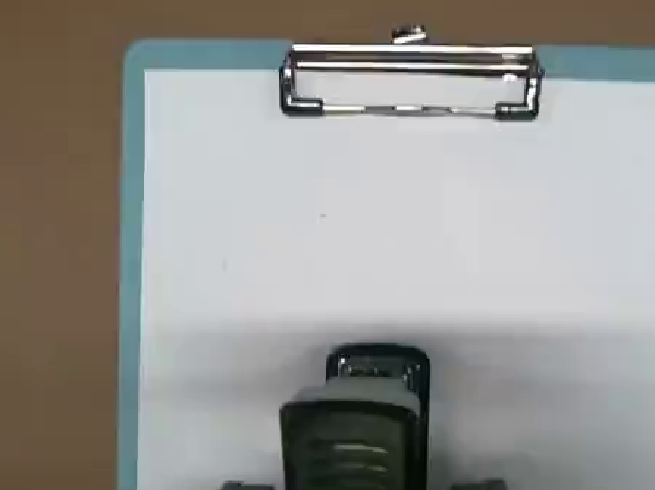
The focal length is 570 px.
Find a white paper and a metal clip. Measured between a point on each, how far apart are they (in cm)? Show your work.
White paper: at (411, 214), depth ≈ 21.3 cm
Metal clip: at (409, 82), depth ≈ 21.0 cm
Difference across the image ≈ 4.9 cm
Depth difference = 21.3 - 21.0 = 0.3 cm
Total distance = sqrt(difference across the image^2 + depth difference^2) = sqrt(4.9^2 + 0.3^2) = 4.9 cm
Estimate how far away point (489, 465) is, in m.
0.217
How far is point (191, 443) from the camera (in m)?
0.220
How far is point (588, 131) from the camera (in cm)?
21.0
